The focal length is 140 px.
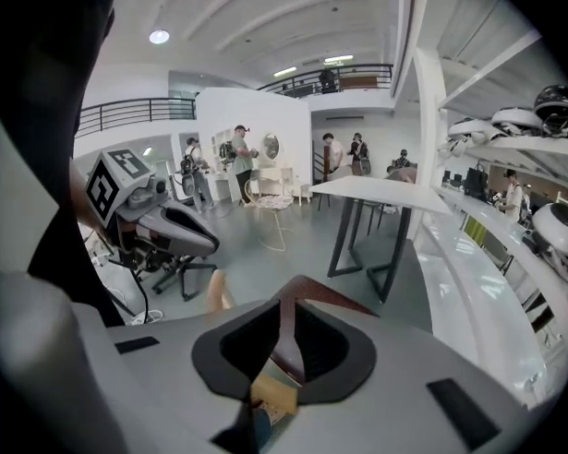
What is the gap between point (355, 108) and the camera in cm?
271.7

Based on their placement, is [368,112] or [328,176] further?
[368,112]

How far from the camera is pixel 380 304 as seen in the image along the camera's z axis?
2.568 feet

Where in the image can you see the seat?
(312, 292)

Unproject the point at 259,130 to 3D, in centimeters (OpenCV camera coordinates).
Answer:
(-56.7, -218.3, 276.8)

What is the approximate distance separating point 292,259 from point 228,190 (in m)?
3.13

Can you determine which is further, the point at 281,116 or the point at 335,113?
the point at 335,113

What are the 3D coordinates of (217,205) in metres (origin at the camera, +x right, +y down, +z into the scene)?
(-1.613, -0.531, 3.178)

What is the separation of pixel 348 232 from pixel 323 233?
0.35m

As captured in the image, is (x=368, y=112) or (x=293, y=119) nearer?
(x=293, y=119)

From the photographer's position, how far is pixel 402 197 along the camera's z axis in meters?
0.51

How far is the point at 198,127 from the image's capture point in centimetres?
355.9

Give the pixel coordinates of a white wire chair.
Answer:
(267, 209)

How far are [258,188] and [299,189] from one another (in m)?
1.23

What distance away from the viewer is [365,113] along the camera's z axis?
317.2cm

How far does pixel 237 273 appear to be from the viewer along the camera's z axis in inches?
47.44

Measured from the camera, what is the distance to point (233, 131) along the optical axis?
2897 mm

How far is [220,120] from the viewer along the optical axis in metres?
3.07

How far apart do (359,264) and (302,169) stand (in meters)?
2.24
